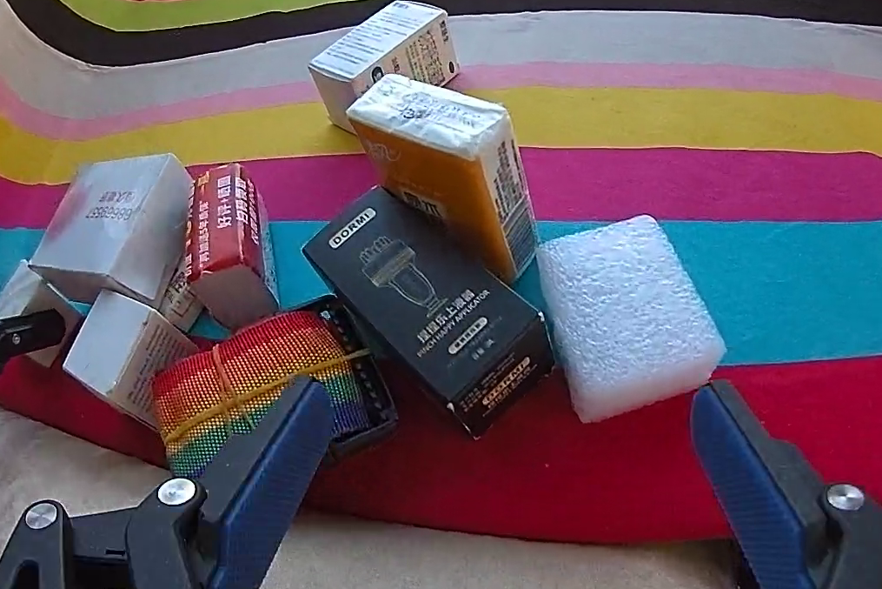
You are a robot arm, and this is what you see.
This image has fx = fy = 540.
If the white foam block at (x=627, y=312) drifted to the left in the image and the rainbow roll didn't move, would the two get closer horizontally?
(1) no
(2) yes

(2)

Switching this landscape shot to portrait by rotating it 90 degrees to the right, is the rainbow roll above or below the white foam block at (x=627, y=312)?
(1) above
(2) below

(1)

